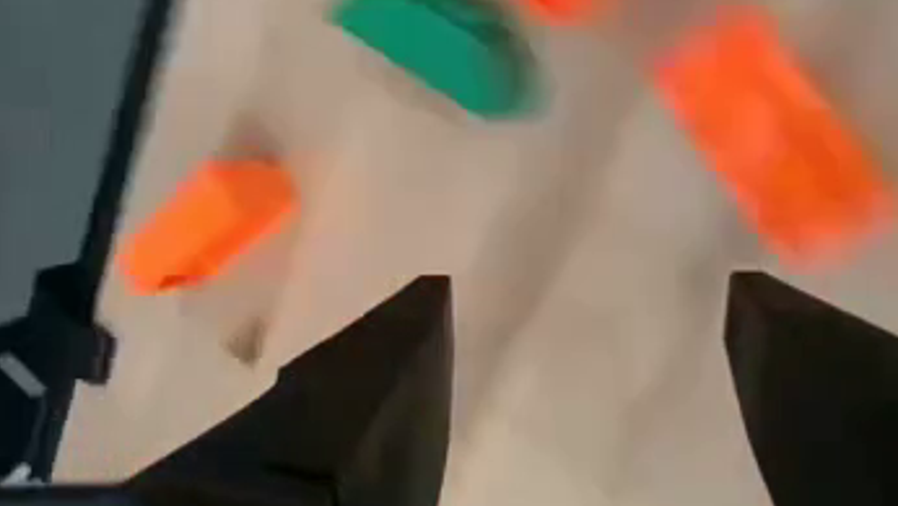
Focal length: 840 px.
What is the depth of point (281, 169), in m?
0.308
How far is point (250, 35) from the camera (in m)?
0.310
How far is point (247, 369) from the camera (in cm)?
32.3
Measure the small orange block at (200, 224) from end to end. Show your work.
True size ≈ 7.2 cm
Opposite edges: (130, 279), (276, 166)
Size in the image = sqrt((276 - 130)^2 + (279 - 166)^2) = 185 px
